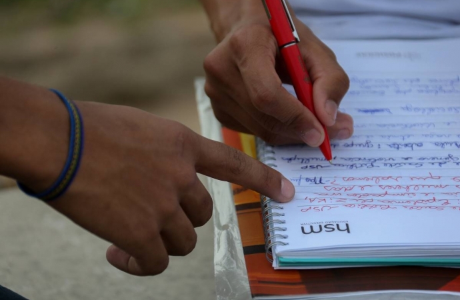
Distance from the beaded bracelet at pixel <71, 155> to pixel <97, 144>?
2.0 centimetres
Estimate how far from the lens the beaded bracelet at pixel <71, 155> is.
50.2 centimetres
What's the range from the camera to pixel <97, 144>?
51.4 centimetres
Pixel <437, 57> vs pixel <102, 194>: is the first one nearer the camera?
No
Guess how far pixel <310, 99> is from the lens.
63.2 centimetres
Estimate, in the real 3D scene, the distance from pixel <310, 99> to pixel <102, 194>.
19.9 centimetres
